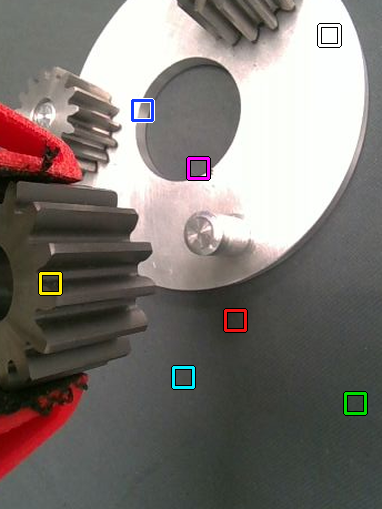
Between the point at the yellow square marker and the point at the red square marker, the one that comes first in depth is the point at the yellow square marker.
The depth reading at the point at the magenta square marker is 168 mm.
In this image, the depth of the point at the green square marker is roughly 140 mm.
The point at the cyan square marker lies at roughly 173 mm from the camera.
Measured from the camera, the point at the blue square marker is 178 mm away.
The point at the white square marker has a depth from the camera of 136 mm.
